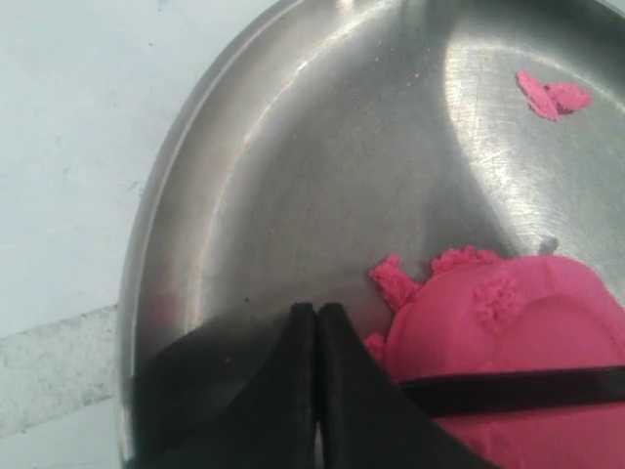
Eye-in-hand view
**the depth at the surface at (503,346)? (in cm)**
11.2 cm or so.

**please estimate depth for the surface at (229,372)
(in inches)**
4.5 in, roughly.

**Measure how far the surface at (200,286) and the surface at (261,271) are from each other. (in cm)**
approx 1.6 cm

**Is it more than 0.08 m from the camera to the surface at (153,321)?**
Yes

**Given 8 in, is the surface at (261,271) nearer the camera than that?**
Yes

